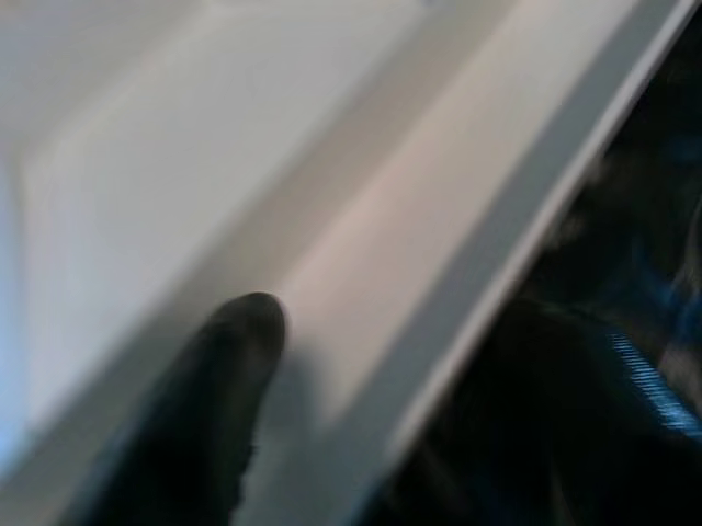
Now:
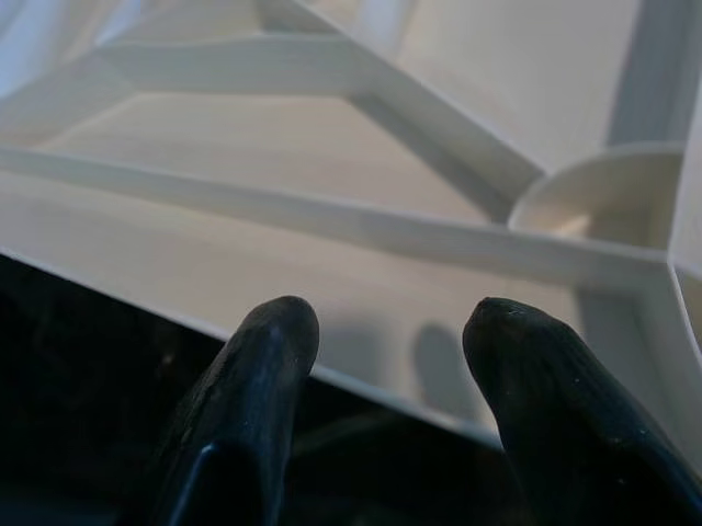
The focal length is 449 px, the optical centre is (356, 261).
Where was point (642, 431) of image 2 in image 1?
on the gripper
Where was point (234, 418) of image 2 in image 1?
on the gripper
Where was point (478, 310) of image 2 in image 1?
on the gripper
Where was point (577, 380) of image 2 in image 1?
on the gripper
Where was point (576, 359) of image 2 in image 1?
on the gripper
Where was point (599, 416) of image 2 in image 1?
on the gripper
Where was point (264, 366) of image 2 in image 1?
on the gripper
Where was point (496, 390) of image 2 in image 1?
on the gripper
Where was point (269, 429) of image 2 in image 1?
on the gripper
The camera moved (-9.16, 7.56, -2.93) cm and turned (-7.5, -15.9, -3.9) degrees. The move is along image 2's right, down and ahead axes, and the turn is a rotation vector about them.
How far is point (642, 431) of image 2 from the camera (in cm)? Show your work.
Match in image 1: it moves with the camera, so can't triangulate
Estimated depth ≈ 5.7 cm
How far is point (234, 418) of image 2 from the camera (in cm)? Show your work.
Match in image 1: it moves with the camera, so can't triangulate
Estimated depth ≈ 6.1 cm
